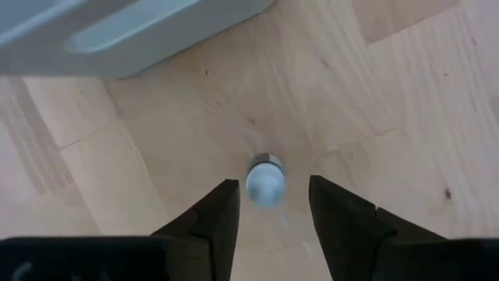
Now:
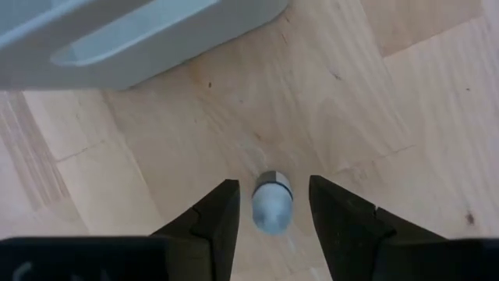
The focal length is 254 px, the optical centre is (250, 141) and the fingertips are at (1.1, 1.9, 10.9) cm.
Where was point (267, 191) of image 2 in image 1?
[261, 170]
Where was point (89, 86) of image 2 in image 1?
[91, 74]
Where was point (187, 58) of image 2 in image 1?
[185, 46]
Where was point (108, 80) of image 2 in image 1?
[110, 69]
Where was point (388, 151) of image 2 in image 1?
[374, 133]
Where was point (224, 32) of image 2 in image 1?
[220, 21]
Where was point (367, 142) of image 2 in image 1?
[354, 125]
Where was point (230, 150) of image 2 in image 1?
[226, 134]
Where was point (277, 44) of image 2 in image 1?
[269, 33]
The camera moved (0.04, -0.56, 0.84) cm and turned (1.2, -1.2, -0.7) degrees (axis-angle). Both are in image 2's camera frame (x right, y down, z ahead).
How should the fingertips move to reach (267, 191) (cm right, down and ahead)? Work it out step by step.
Match in image 1: (261, 170)
Lens distortion: small
Corrected for the turn = (261, 170) rotated by (-1.2, 1.2, 0.7) degrees = (266, 176)
Disparity in y = 176 - 191 = -15 px
Pixels from centre = 176 - 141 = 35 px
Depth = (focal length * move down - pixels from centre * move ahead) / disparity = (254 * (-0.56) - 35 * 0.84) / (-15) = (-142.24 - 29.4) / (-15) = -171.64 / (-15) = 11.4 cm
Right of the camera = (x - centre x) * depth / focal length = (267 - 250) * 11.4 / 254 = 0.8 cm
Down from the camera = (y - centre y) * depth / focal length = (191 - 141) * 11.4 / 254 = 2.2 cm
From the fingertips = (right, down, depth) - fingertips = (0.8, 2.2, 11.4) - (1.1, 1.9, 10.9) = (-0.3, 0.3, 0.5) cm
Between the fingers? yes
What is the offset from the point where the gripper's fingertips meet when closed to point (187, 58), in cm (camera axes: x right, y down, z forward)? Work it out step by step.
Match in image 1: (185, 46)
Lens distortion: small
Corrected for the turn = (185, 46) rotated by (-1.2, 1.2, 0.7) degrees = (192, 52)
Disparity in y = 52 - 58 = -6 px, too small to triangulate
Depth: about 12.6 cm
Right of the camera = (x - centre x) * depth / focal length = (187 - 250) * 12.6 / 254 = -3.1 cm
Down from the camera = (y - centre y) * depth / focal length = (58 - 141) * 12.6 / 254 = -4.1 cm
From the fingertips = (right, down, depth) - fingertips = (-3.1, -4.1, 12.6) - (1.1, 1.9, 10.9) = (-4.2, -6.0, 1.7) cm
Between the fingers? no
